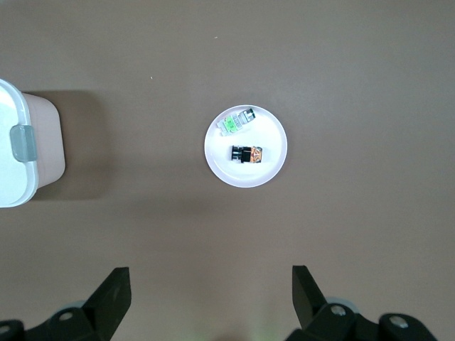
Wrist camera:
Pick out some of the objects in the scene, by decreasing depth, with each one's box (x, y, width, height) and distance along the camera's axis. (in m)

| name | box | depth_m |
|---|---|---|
| white plate | [205, 105, 82, 83] | 0.623 |
| white plastic container | [0, 80, 65, 127] | 0.499 |

